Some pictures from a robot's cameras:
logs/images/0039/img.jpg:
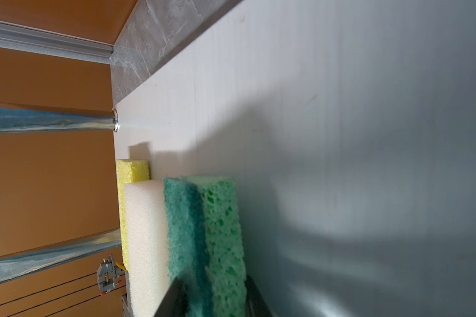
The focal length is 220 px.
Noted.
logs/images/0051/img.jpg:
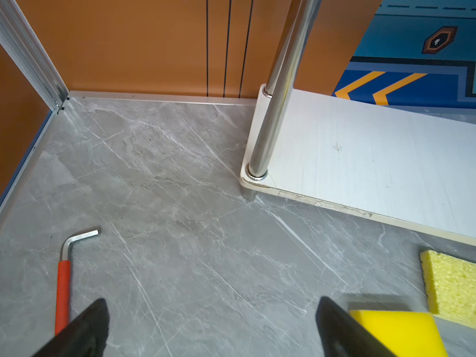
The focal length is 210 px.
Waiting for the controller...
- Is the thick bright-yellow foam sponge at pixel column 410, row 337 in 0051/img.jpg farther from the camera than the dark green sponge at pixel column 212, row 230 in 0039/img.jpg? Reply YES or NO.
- YES.
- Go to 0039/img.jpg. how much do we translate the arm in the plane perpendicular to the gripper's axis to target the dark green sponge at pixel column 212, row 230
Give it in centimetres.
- Left 0.1 cm, then up 3.2 cm.
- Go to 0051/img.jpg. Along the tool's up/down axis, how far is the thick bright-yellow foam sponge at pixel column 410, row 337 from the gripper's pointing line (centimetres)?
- Down 16.2 cm.
